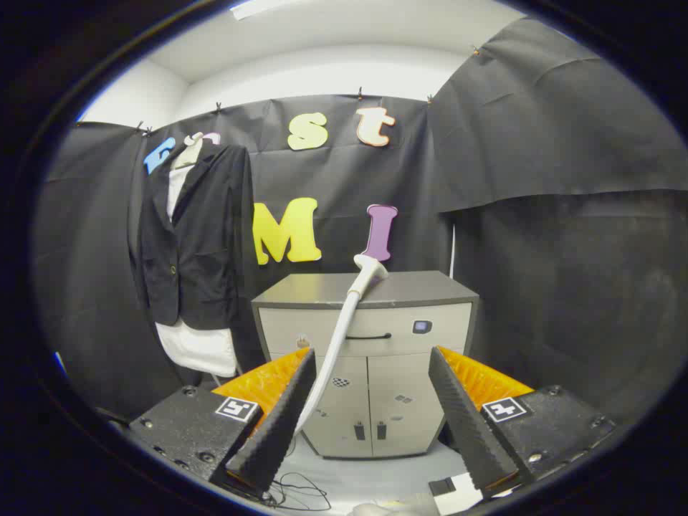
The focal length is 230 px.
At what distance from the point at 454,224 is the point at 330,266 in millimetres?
602

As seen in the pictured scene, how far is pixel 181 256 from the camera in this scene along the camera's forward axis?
1.808ft

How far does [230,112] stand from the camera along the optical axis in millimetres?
933

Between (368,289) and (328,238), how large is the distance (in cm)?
51.0

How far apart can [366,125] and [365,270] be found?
85.5 centimetres

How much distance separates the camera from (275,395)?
88 mm

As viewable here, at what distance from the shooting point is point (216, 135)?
3.124ft

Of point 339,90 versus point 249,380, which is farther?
point 339,90

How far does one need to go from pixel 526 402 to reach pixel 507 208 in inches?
27.53

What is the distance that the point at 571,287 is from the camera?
1.071ft

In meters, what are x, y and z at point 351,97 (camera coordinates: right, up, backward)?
(-0.004, 0.968, -0.922)

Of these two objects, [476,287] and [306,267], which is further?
[306,267]

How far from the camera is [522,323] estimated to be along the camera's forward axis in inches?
19.26

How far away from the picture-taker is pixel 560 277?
365 mm

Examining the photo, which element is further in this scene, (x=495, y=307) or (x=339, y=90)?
(x=339, y=90)

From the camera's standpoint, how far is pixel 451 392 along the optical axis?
0.088m

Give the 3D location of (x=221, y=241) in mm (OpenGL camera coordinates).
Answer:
(-335, 53, -564)

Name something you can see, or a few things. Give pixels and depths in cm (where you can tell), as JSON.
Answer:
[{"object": "cabinet", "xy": [364, 358], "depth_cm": 50.2}, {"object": "floor", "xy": [370, 476]}, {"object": "jacket", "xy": [199, 237], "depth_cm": 55.5}, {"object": "steamer hose", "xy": [334, 344], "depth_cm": 42.2}]
